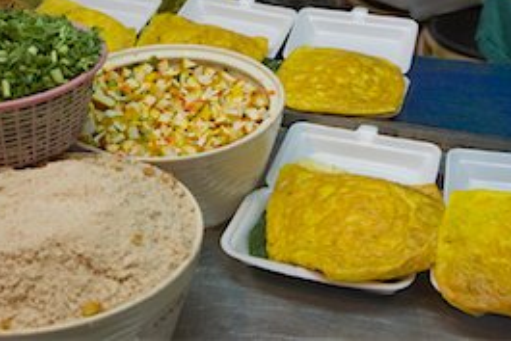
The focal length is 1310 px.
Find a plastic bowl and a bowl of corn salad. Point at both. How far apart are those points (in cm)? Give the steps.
Plastic bowl: pixel (230, 158), depth: about 127.5 cm
Bowl of corn salad: pixel (189, 118), depth: about 133.3 cm
Gap in the image plane: about 5.7 cm
Depth gap = 133.3 - 127.5 = 5.8 cm
Straight-line distance = sqrt(gap in the image plane^2 + depth gap^2) = sqrt(5.7^2 + 5.8^2) = 8.1 cm
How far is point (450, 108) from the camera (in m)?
1.606
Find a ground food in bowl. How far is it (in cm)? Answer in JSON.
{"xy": [39, 245], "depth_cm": 110.1}
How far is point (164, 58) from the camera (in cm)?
142.5
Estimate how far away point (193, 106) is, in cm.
134.9
